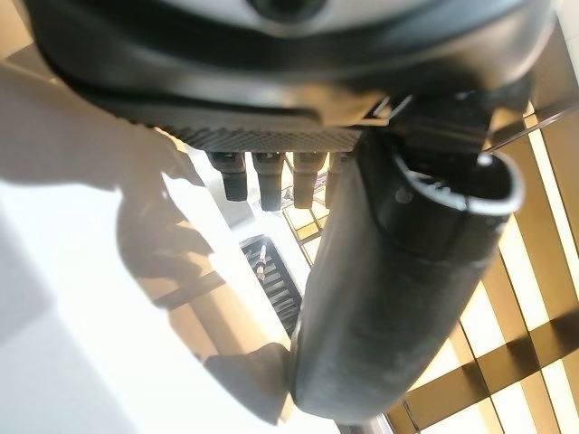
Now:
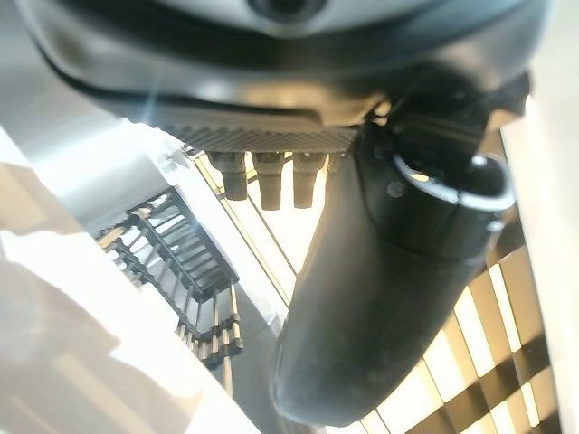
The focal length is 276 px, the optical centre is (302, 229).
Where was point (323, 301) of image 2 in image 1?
moved
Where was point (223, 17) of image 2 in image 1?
on the gripper
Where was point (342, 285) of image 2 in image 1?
moved
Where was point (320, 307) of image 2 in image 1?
moved
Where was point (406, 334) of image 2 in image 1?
on the gripper
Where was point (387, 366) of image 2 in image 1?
on the gripper
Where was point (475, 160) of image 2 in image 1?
on the gripper
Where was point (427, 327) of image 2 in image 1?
on the gripper
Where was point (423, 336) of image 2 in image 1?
on the gripper
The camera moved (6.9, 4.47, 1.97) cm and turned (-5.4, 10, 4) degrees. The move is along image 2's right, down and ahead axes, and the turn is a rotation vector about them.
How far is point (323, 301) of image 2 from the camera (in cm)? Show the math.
Same point in image 1: it moved, so can't triangulate
Estimated depth ≈ 6.8 cm
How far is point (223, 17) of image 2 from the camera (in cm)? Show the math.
Same point in image 1: it moves with the camera, so can't triangulate
Estimated depth ≈ 4.2 cm
